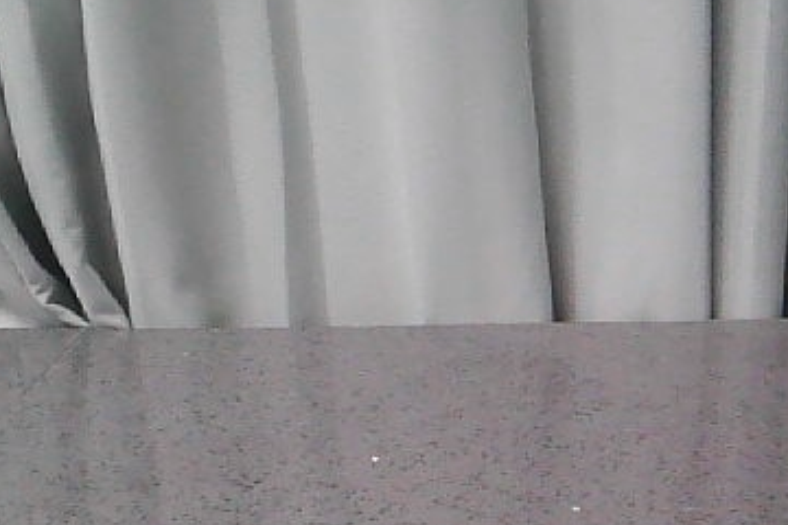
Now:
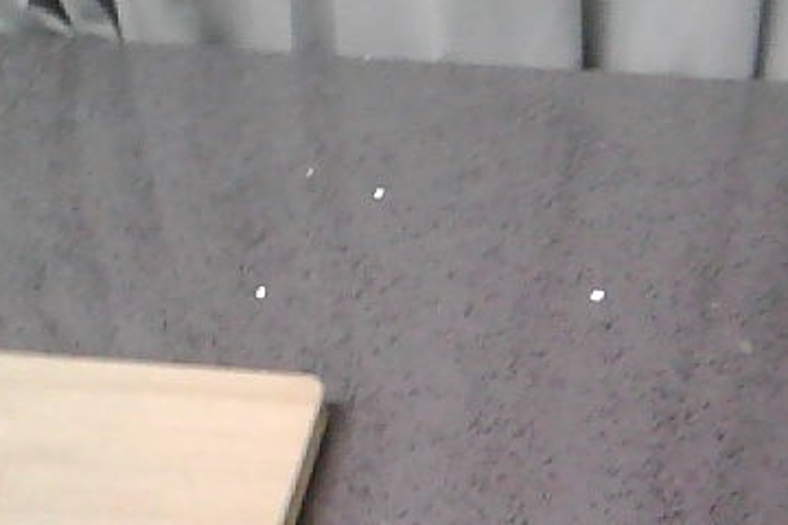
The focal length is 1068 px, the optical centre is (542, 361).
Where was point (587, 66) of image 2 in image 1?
[557, 318]
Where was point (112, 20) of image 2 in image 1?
[124, 311]
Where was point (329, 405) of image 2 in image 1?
out of view
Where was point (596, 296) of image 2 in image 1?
[575, 509]
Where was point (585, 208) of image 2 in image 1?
[561, 435]
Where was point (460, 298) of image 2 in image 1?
[446, 520]
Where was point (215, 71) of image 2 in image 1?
[216, 348]
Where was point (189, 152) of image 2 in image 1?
[190, 415]
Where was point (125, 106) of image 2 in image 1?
[132, 382]
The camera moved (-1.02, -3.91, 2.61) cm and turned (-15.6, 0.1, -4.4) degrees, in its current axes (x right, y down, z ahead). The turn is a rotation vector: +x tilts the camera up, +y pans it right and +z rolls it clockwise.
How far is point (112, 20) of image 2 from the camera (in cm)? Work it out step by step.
Match in image 1: (124, 311)
Lens distortion: small
Corrected for the turn = (124, 311) rotated by (15.6, -0.1, 4.4) degrees = (115, -27)
Shift in y = -27 − 20 = -47 px
Pixels from centre = -27 − 361 = -388 px
Depth = (focal length × move down − pixels from centre × move ahead) / shift = (1068 × (-3.91) − (-388) × 2.61) / (-47) = (-4175.88 − (-1012.68)) / (-47) = -3163.2 / (-47) = 67.3 cm
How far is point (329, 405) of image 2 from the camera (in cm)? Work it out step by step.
Match in image 1: out of view, so can't triangulate
Estimated depth ≈ 43.0 cm
